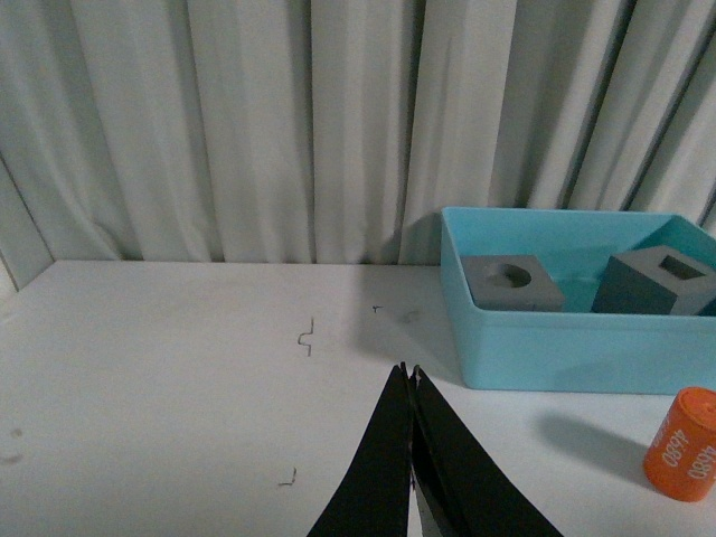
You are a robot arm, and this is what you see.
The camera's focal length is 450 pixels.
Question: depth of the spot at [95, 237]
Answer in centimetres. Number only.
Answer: 63.2

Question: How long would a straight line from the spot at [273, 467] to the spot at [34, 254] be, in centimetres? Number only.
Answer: 49.0

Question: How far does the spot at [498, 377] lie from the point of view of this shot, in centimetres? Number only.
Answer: 43.8

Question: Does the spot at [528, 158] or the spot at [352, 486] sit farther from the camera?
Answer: spot at [528, 158]

